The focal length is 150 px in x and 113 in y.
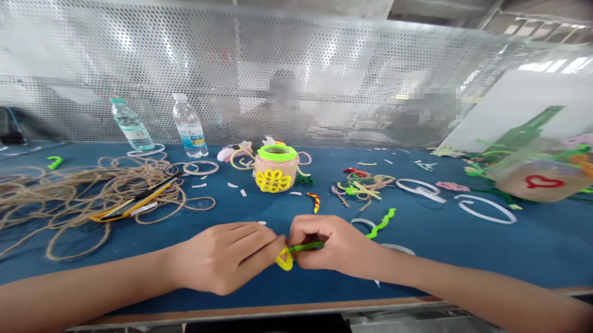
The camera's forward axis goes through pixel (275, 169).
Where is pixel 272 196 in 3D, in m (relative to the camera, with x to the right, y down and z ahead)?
(-0.006, 0.080, 0.323)

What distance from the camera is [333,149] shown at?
659 millimetres

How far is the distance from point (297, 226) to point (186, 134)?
446 mm

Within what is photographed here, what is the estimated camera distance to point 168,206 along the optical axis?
273 millimetres

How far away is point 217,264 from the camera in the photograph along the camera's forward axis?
119 millimetres

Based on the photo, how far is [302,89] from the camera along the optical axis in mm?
1064

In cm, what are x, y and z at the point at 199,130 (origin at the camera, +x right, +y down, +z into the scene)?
(-23.3, -15.7, 45.0)

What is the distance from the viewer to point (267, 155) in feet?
0.902

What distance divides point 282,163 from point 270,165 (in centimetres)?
2.3

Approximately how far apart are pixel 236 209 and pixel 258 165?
0.119 m

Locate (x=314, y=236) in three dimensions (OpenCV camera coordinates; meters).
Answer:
(0.052, 0.120, 0.196)

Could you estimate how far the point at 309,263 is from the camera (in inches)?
5.77

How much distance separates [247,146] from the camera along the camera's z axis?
0.551 metres

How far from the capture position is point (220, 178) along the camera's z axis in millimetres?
383

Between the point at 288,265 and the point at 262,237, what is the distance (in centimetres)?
4.4

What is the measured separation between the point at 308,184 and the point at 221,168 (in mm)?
254

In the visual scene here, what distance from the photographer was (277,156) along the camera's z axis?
10.65 inches

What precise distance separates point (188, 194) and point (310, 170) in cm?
33.2
